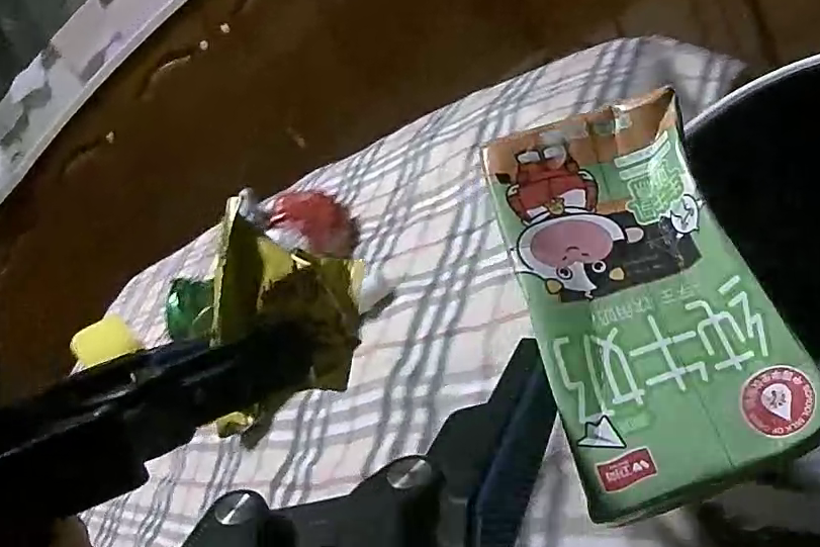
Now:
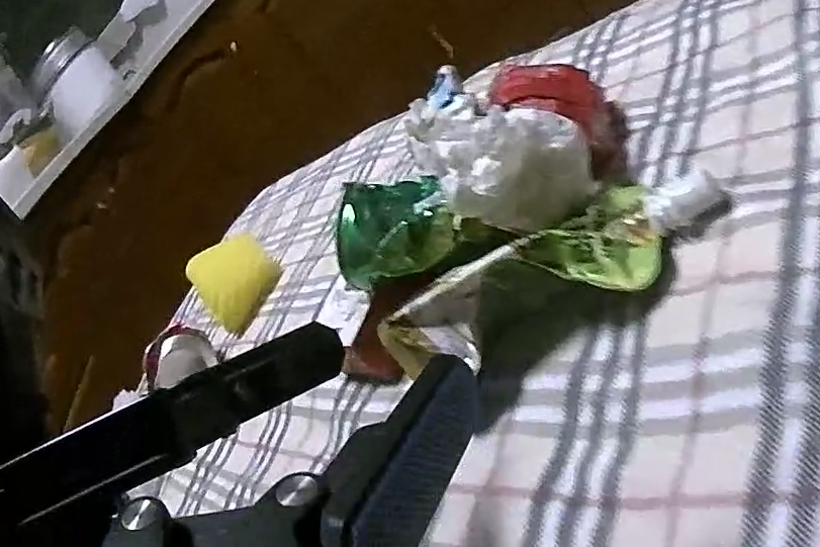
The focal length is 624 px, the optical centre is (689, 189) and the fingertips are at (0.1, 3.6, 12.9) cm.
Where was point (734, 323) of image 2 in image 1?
[375, 374]
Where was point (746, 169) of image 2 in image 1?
[411, 270]
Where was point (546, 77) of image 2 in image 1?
[304, 201]
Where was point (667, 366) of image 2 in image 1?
[342, 402]
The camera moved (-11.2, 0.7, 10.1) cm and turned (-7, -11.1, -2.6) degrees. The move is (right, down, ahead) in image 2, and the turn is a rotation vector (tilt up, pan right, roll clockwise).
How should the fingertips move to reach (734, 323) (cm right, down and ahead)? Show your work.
In image 1: (375, 374)
Lens distortion: too large to triangulate
Depth by eye ≈ 19.2 cm
Right of the camera = (x − centre x) × depth ÷ focal length = (734 − 689) × 19.2 ÷ 624 = 1.4 cm
Down from the camera = (y − centre y) × depth ÷ focal length = (323 − 189) × 19.2 ÷ 624 = 4.1 cm
Offset = (right, down, depth) − fingertips = (1.4, 4.1, 19.2) − (0.1, 3.6, 12.9) = (1.3, 0.5, 6.3) cm
Between the fingers? no
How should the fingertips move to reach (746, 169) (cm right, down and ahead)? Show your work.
In image 1: (411, 270)
Lens distortion: too large to triangulate
Depth by eye ≈ 24.4 cm
Right of the camera = (x − centre x) × depth ÷ focal length = (746 − 689) × 24.4 ÷ 624 = 2.2 cm
Down from the camera = (y − centre y) × depth ÷ focal length = (169 − 189) × 24.4 ÷ 624 = -0.8 cm
Offset = (right, down, depth) − fingertips = (2.2, -0.8, 24.4) − (0.1, 3.6, 12.9) = (2.1, -4.4, 11.5) cm
Between the fingers? no
